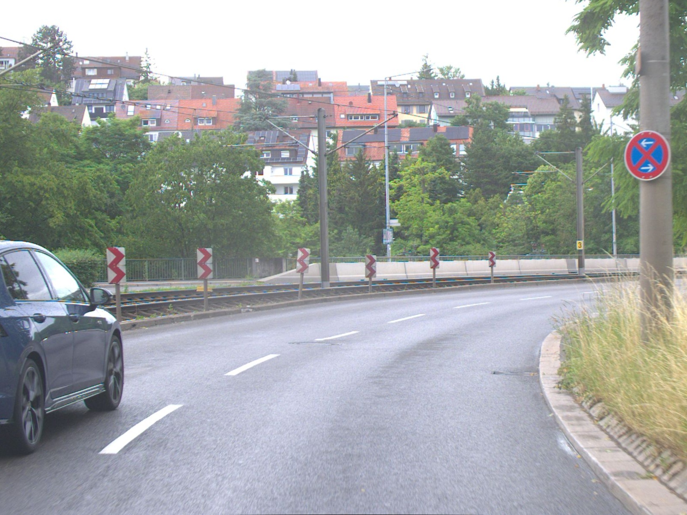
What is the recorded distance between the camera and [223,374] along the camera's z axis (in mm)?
16284

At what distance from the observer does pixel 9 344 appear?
880 cm

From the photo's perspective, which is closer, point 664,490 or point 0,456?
point 664,490

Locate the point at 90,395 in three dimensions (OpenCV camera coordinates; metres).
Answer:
(-1.95, 1.06, 11.36)

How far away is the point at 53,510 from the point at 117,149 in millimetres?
69848

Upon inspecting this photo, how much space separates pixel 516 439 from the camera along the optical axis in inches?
435

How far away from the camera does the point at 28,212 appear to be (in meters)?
60.3

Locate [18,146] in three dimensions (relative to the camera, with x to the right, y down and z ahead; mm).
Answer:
(-13447, -4574, 60831)

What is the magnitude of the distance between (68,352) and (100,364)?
949mm

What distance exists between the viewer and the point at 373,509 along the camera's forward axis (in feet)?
26.6

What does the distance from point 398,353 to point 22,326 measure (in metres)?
10.5

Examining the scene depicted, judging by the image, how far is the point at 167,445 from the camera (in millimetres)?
10523

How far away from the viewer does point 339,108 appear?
46.4m

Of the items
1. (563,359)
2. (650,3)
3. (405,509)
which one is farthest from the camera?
(650,3)

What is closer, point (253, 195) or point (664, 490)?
point (664, 490)

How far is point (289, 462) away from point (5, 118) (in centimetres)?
5468

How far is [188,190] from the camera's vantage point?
6712 centimetres

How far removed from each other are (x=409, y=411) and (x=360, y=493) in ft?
14.5

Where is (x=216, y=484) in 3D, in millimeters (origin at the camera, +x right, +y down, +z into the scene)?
(-764, 1355, 8858)

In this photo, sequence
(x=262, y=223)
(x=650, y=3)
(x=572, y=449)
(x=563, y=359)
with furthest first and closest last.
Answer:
(x=262, y=223) > (x=650, y=3) > (x=563, y=359) > (x=572, y=449)

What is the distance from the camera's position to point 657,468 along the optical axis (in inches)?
356

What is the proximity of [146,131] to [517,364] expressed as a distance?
59.4 metres

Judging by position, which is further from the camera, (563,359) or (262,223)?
(262,223)
